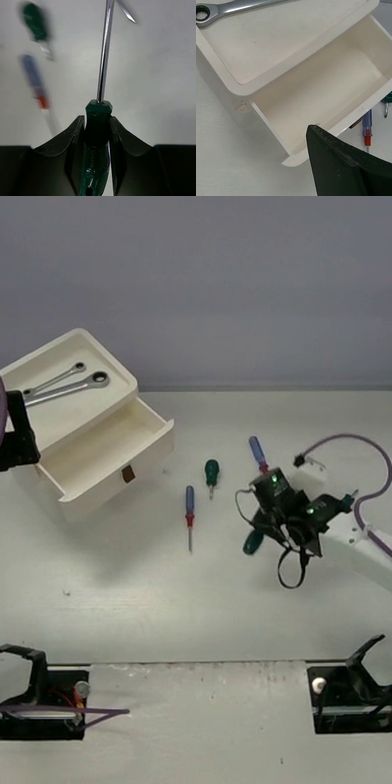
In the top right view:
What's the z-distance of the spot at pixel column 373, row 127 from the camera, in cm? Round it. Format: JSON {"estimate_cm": 57}
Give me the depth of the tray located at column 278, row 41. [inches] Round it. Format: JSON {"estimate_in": 13}
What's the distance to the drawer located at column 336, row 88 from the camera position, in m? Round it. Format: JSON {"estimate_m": 0.40}
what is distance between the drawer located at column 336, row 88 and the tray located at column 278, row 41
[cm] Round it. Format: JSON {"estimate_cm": 14}
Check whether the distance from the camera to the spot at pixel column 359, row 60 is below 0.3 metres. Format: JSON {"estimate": false}
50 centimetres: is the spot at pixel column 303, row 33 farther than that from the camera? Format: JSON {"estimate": false}
